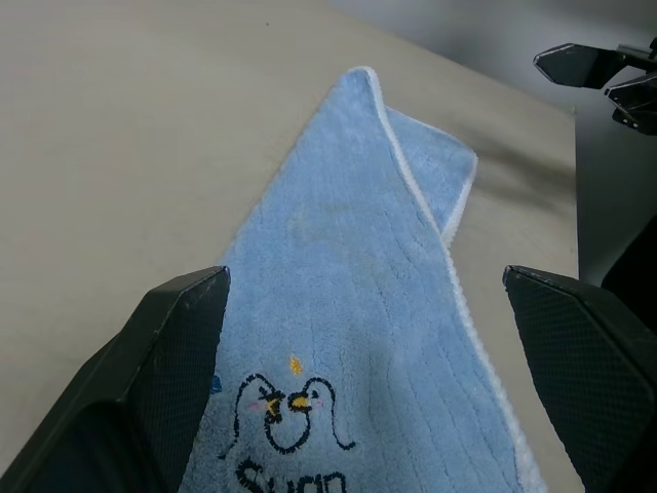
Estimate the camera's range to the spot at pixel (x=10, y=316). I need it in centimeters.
15.0 cm
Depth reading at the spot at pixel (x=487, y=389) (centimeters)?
17.5 cm
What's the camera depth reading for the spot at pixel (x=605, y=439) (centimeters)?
6.6 cm
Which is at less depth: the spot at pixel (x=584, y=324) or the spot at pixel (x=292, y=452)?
the spot at pixel (x=584, y=324)
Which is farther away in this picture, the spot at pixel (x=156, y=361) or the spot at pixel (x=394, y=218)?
the spot at pixel (x=394, y=218)
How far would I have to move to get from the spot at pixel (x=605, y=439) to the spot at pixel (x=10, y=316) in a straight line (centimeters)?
18.5 cm
